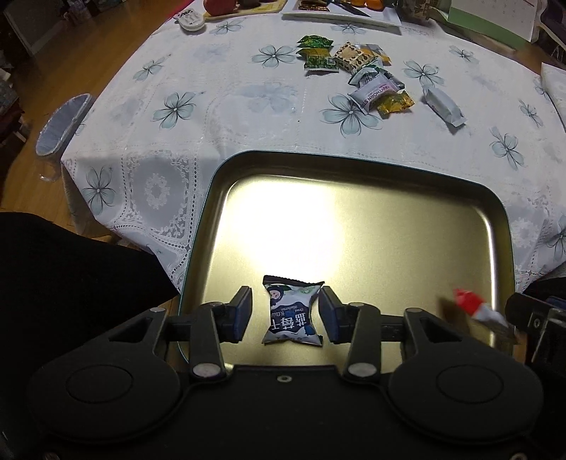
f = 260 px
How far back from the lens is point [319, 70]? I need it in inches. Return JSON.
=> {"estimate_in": 13.5}
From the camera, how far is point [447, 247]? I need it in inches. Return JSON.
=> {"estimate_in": 9.2}
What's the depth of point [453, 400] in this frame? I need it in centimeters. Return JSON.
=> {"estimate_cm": 4.2}
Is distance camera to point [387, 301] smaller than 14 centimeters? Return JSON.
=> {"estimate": false}
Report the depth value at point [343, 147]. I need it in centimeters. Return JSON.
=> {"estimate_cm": 28.8}
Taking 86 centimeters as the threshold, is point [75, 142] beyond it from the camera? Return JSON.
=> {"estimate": false}
